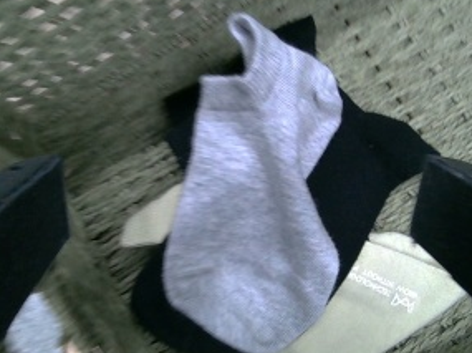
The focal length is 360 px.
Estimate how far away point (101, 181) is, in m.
0.20
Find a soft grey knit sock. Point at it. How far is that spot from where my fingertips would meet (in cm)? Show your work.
Where the fingertips would meet: at (249, 174), depth ~ 11.2 cm
Soft grey knit sock: at (252, 262), depth ~ 15.8 cm
Ahead = object depth - fingertip depth = 15.8 - 11.2 = 4.6 cm
Right of the fingertips ~ 0.6 cm
Down from the fingertips ~ 4.0 cm
Distance = sqrt(ahead**2 + right**2 + down**2) = sqrt(4.6**2 + 0.6**2 + 4.0**2) = 6.1 cm
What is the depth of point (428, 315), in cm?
17.2
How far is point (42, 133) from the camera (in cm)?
19.8
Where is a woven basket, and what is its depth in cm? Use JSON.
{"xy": [27, 60], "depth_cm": 15.1}
